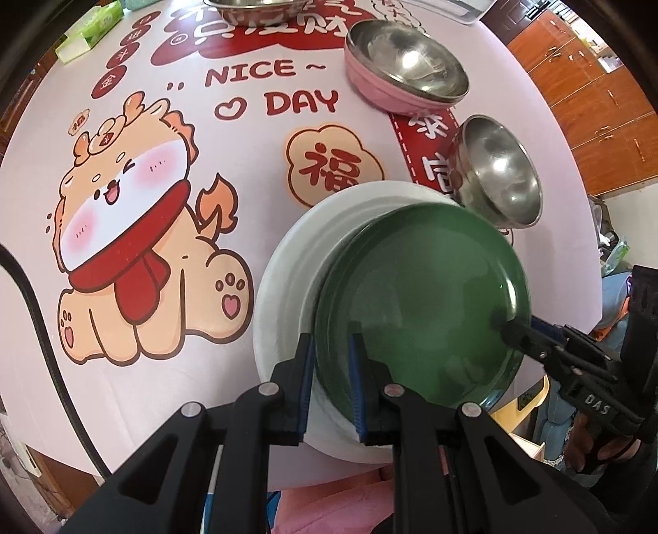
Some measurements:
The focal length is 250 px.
Kindly provide the distance between the surface at [432, 144] and the surface at [293, 134]. Tell me briefly.
Taking depth into account, the surface at [432, 144] and the surface at [293, 134] are 14.0cm apart.
Could you check if the surface at [191, 384] is closer to the camera than 40cm? (Y/N)
Y
How far does the camera sit from the surface at [432, 144]? Tell me briefly.
In this image, the depth of the surface at [432, 144] is roughly 21.7cm.
Can you tell if the surface at [269, 201] is more than 7cm away from the camera? (Y/N)
Y
